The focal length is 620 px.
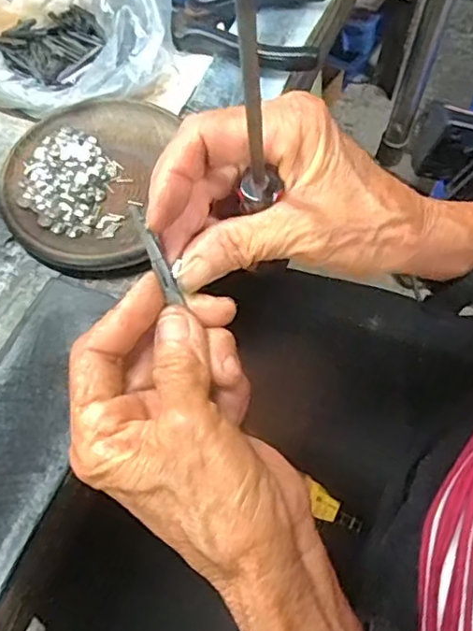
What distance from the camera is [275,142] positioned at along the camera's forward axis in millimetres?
232

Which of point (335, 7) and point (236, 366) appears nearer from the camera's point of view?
point (236, 366)

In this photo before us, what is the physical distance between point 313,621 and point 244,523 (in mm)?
42

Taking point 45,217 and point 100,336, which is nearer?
point 100,336

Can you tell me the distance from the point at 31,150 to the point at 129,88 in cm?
7.1

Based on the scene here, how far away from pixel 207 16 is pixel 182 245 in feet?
0.73

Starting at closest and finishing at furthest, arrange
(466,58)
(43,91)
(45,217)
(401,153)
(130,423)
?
1. (130,423)
2. (45,217)
3. (43,91)
4. (401,153)
5. (466,58)

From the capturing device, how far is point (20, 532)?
25.6 cm

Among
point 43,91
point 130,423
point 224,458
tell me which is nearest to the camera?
point 224,458

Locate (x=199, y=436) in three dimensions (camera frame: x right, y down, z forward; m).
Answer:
(-0.012, 0.040, 0.207)

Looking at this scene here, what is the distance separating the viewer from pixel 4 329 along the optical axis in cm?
31.1

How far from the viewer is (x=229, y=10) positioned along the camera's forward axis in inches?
15.96

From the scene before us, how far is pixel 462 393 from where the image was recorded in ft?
1.30

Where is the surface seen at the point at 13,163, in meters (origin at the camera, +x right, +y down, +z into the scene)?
(-0.126, -0.086, 0.346)

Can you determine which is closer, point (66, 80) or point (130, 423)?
point (130, 423)

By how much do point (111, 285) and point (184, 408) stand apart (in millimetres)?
133

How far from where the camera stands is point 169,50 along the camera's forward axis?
388 millimetres

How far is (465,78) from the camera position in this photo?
130.4 cm

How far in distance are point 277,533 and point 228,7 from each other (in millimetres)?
338

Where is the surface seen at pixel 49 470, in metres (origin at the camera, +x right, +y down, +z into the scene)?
(-0.081, 0.067, 0.268)

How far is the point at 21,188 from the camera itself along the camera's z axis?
340 millimetres

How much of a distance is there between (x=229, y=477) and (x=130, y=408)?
0.05 meters

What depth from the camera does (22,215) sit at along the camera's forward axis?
330 millimetres
